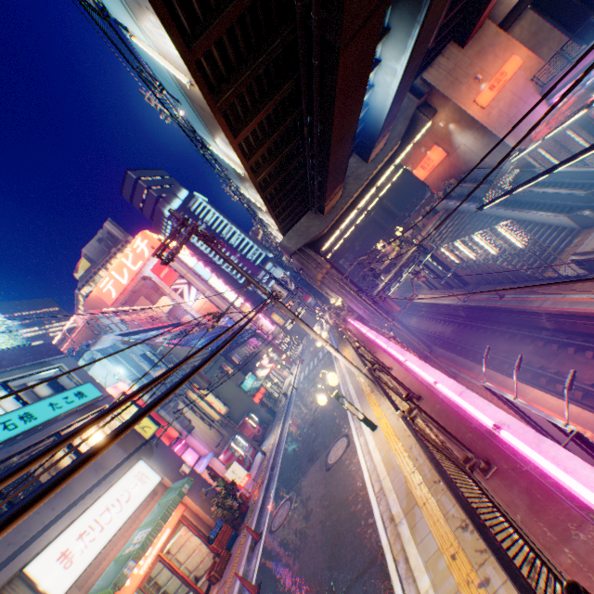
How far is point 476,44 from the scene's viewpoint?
75.9ft

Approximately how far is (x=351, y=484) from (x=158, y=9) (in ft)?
38.1

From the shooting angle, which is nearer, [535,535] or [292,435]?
[535,535]

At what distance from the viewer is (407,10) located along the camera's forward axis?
11.6 m

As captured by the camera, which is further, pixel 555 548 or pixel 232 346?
pixel 232 346

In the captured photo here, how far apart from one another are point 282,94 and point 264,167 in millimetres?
3781

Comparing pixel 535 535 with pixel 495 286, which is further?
pixel 495 286

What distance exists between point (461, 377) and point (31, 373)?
22.6 m

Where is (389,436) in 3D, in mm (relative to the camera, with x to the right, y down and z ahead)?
(2563, 3876, 8242)

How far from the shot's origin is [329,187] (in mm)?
18516

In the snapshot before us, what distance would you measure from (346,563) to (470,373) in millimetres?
14945

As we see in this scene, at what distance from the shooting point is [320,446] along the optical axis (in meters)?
12.6

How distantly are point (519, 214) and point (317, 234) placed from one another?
48.4 ft

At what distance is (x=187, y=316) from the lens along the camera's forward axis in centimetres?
4588

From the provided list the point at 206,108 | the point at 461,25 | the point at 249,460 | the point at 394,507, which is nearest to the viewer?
the point at 394,507

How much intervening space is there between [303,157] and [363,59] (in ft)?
18.9

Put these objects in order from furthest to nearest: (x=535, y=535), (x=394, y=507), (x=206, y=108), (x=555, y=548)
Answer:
(x=206, y=108) → (x=394, y=507) → (x=535, y=535) → (x=555, y=548)

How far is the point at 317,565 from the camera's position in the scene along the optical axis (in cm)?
726

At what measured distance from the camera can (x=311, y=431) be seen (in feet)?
50.0

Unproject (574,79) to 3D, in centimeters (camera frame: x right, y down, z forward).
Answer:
(1901, -1493, 2038)

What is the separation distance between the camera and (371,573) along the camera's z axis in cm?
576

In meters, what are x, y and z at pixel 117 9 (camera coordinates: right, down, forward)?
(-3.76, -6.01, 6.21)

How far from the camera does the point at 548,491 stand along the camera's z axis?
9.88 feet
